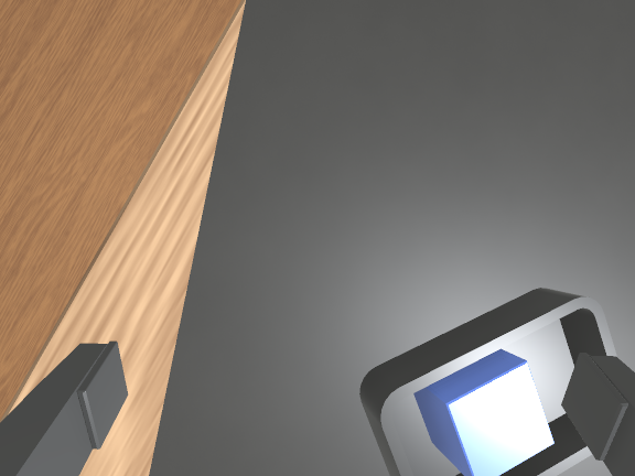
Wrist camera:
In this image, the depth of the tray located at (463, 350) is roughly 23.8 centimeters.
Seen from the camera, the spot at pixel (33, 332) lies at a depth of 78.5 centimeters.
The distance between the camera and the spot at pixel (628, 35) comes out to 28.8 centimeters.
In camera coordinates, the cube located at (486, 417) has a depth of 21.8 centimeters.
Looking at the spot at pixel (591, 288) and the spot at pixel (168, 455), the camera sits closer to the spot at pixel (168, 455).
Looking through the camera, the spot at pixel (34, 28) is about 76.5 centimeters away.
